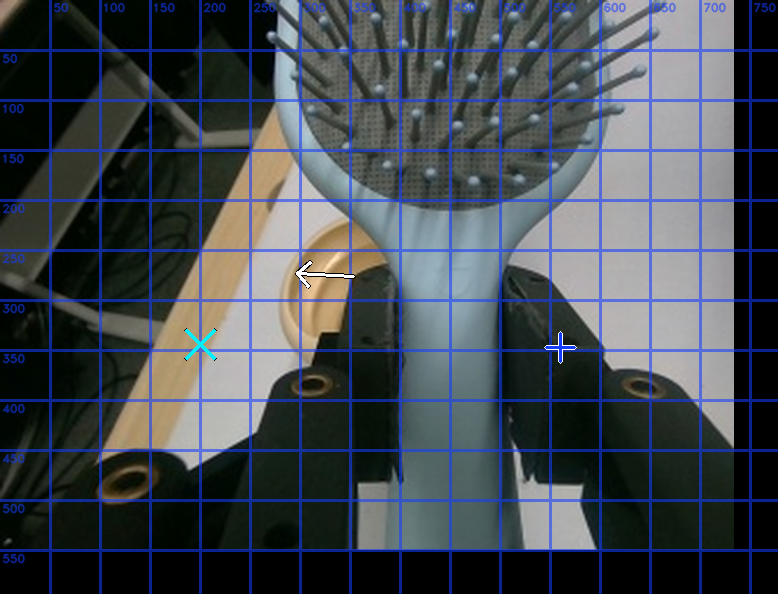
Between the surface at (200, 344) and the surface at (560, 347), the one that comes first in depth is the surface at (560, 347).
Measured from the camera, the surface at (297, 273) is 12.1 inches away.
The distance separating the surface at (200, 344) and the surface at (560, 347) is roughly 17.9 inches.
